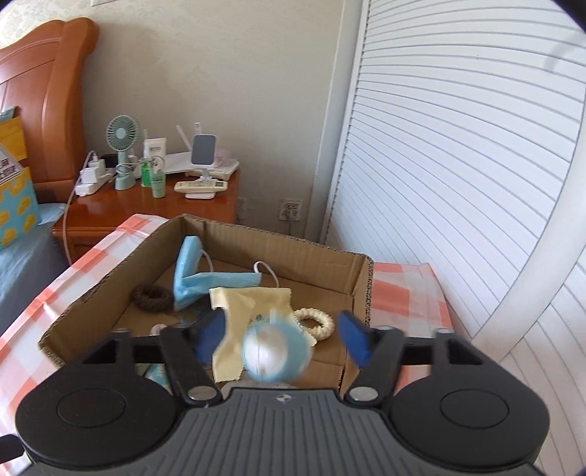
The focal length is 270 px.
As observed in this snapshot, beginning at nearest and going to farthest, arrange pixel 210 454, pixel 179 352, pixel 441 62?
pixel 210 454
pixel 179 352
pixel 441 62

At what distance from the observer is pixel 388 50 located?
19.73 inches

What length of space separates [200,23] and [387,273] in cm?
86.8

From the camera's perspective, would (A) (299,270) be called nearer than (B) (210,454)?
No

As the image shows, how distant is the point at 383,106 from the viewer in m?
0.572

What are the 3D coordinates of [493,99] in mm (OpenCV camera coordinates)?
(289, -210, 246)

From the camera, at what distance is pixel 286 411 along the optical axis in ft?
0.162

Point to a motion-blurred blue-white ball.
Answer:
(275, 357)

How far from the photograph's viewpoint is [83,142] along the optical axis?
2.125ft

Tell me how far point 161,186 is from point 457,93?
67.6cm

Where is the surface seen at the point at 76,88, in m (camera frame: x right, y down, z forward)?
(-0.609, -0.481, 0.517)

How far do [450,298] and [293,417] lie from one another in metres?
0.416

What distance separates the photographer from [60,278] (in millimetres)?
307

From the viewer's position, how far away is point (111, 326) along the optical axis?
0.248 metres

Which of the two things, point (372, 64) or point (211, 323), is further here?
point (372, 64)

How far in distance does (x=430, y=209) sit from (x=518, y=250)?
0.206 m

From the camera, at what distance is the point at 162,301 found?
0.274 meters

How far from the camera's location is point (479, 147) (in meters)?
0.295
